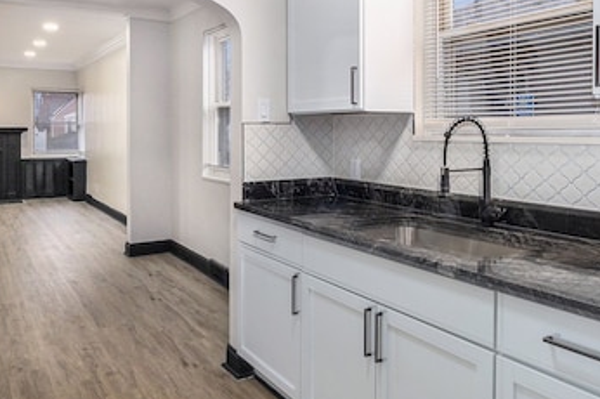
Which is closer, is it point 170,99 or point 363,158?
point 363,158

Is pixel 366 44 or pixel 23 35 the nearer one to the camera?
pixel 366 44

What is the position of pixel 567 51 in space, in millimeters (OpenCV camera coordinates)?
(1045, -588, 2188)

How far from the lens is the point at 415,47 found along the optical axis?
278cm

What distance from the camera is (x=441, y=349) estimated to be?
1810 millimetres

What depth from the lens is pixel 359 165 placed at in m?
3.17

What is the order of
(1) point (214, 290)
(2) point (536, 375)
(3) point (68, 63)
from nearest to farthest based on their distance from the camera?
(2) point (536, 375), (1) point (214, 290), (3) point (68, 63)

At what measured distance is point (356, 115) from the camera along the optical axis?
3171 mm

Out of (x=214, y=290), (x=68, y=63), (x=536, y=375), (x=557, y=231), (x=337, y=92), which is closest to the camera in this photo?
(x=536, y=375)

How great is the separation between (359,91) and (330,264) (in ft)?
2.82

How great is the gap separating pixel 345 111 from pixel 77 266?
377 centimetres

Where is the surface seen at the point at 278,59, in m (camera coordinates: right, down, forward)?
(-0.13, -0.81, 3.08)

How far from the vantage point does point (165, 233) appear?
6.00 metres

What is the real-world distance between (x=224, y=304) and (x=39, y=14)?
161 inches

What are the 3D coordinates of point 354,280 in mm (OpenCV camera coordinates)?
(206, 306, 2175)

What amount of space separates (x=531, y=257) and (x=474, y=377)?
428 millimetres

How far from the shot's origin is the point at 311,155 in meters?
3.29

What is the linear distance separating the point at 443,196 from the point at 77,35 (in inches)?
254

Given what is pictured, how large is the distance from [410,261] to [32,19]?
239 inches

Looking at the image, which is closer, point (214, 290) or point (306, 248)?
point (306, 248)

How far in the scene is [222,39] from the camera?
4868mm

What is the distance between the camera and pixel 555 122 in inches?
88.6

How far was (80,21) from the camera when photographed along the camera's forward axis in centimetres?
631
